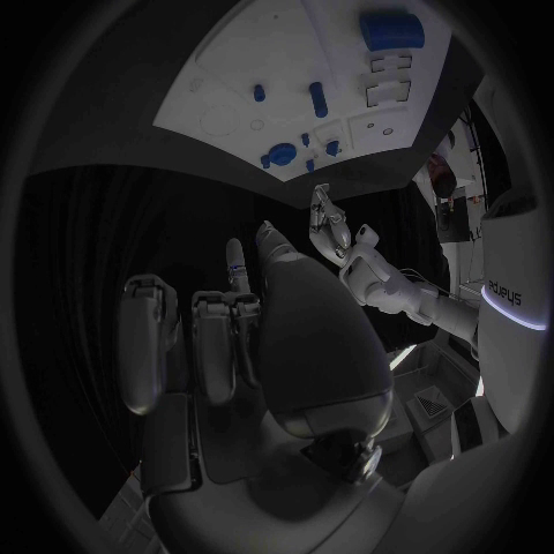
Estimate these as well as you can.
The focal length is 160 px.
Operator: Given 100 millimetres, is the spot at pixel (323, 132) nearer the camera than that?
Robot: No
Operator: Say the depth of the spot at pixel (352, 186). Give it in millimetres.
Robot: 567
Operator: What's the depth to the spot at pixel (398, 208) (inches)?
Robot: 38.5
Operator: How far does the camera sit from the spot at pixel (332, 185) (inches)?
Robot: 21.7
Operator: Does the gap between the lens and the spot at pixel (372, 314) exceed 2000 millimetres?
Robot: No
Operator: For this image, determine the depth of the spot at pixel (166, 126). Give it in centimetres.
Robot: 15.9
